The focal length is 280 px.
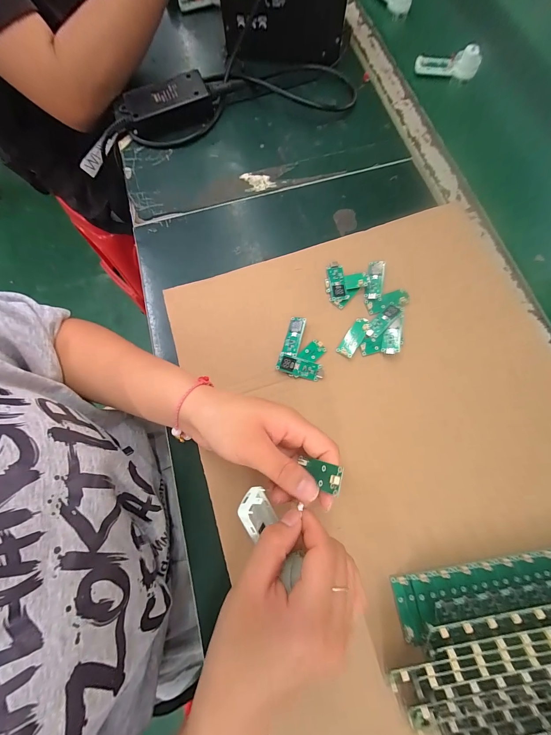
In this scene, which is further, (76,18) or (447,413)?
(76,18)

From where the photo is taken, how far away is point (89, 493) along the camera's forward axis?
192mm

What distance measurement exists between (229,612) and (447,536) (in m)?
0.208

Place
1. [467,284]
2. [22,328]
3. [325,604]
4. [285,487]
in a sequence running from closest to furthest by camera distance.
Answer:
1. [325,604]
2. [285,487]
3. [22,328]
4. [467,284]

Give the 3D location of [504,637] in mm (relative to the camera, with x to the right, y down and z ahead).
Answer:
(172, 202, 209)

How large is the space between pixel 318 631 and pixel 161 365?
213 mm

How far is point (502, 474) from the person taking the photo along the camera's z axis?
0.280 metres

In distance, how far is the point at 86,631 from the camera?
6.56 inches

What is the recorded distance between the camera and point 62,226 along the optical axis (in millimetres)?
1273

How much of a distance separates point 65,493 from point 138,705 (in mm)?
224

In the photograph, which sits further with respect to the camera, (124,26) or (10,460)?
(124,26)

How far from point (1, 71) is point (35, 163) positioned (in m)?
0.230

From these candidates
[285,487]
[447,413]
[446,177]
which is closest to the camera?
[285,487]

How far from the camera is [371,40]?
447 mm

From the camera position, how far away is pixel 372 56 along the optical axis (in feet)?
1.447

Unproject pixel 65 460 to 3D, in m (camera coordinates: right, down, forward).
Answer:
(-0.141, 0.062, 0.187)

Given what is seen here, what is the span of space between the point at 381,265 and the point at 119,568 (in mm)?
379

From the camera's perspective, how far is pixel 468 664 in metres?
0.204

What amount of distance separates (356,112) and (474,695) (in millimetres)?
653

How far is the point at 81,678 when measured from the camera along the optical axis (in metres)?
0.156

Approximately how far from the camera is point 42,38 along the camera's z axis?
35.1 cm

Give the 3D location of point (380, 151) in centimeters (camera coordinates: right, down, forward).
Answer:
(14.9, -30.5, 39.4)

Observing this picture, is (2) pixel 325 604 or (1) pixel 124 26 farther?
(1) pixel 124 26
